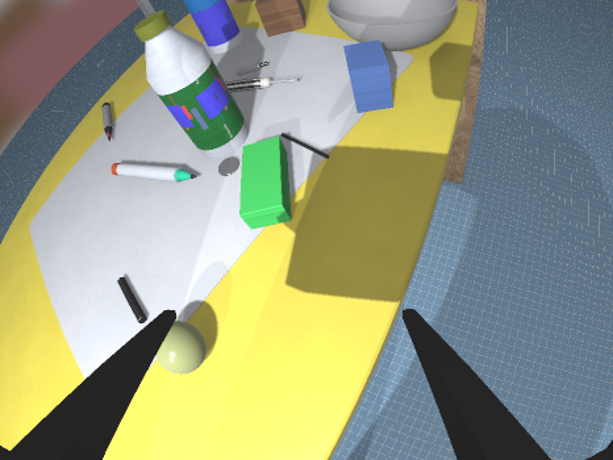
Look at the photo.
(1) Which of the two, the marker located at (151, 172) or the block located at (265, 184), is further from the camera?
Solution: marker
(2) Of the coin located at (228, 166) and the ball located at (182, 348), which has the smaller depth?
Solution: ball
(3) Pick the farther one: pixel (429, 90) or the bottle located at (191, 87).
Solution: pixel (429, 90)
